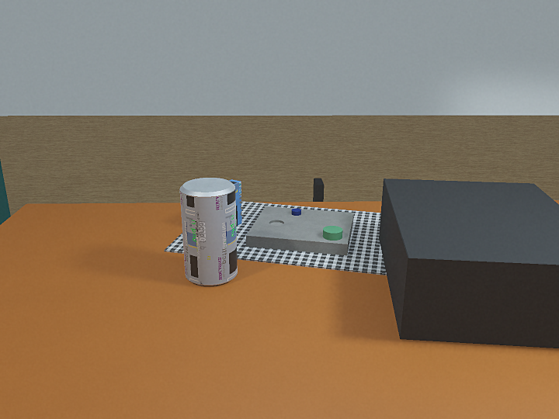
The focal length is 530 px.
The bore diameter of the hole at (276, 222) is 2.3 centimeters.
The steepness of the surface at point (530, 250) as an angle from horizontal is 0°.
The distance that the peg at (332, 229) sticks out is 1.1 centimeters.
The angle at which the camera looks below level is 20°.
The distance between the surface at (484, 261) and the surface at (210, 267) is 30.7 centimeters.
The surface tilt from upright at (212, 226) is 0°.
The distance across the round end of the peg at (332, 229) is 2.8 centimeters.
